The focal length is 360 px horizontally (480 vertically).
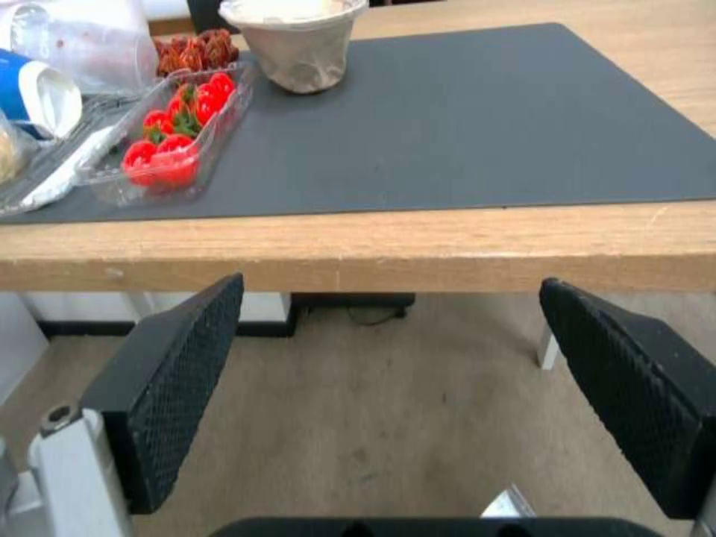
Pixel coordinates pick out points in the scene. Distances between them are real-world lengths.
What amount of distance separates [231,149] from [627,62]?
0.38 m

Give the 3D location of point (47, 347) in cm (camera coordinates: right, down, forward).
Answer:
(-109.0, 19.9, 124.7)

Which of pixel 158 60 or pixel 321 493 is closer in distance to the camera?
pixel 158 60

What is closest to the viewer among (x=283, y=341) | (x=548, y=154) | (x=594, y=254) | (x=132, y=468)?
(x=132, y=468)

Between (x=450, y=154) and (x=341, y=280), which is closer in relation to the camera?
(x=341, y=280)

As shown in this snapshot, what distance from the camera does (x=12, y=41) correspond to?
1.237 ft

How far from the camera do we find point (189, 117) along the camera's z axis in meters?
0.32

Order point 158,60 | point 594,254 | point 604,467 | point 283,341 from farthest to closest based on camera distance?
point 283,341
point 604,467
point 158,60
point 594,254

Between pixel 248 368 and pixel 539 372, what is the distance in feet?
2.79

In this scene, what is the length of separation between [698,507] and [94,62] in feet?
1.77

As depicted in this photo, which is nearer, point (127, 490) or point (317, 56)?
point (127, 490)

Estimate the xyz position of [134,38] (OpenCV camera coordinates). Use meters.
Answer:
(-0.261, -0.202, 0.413)

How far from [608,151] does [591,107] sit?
0.07m

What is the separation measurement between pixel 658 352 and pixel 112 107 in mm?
511

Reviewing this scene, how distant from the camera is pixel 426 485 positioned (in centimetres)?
84.3

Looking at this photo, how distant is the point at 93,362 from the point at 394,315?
39.53 inches

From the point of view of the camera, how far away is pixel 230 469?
0.91 meters

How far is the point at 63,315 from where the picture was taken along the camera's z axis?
4.035 ft

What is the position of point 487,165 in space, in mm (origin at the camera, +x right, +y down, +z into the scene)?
(87, -53, 244)

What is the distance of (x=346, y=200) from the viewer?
0.24m

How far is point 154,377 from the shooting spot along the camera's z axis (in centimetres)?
7.1

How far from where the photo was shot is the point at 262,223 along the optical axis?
9.08 inches

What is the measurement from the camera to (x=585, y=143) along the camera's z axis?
0.25m
